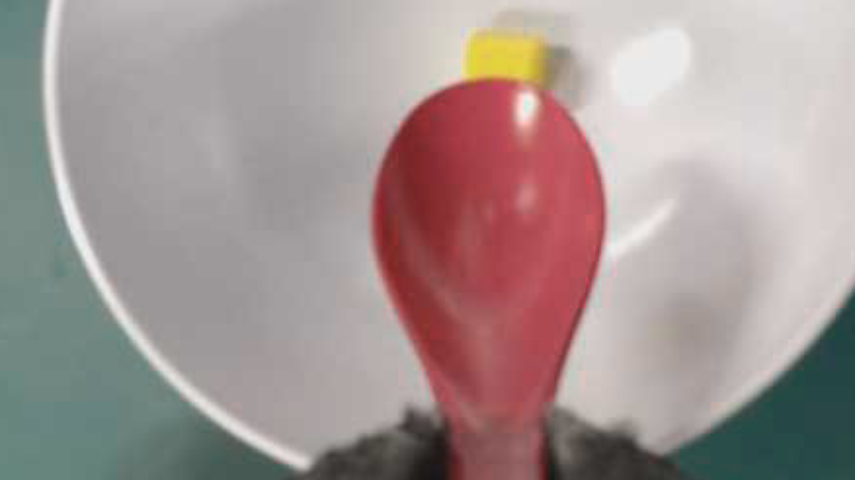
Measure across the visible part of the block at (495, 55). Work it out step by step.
Real span ≈ 1.7 cm
Edges: (465, 52), (549, 61)
Span in pixels = √((549 − 465)² + (61 − 52)²) = 84 px
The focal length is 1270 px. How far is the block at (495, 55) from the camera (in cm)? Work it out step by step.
Depth = focal length × real span / span in pixels = 1270 × 1.7 / 84 = 25.7 cm
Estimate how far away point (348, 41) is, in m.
0.265
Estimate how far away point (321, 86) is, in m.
0.261
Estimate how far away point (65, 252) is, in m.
0.299
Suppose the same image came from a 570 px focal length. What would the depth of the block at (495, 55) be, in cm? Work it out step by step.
Depth = focal length × real span / span in pixels = 570 × 1.7 / 84 = 11.5 cm
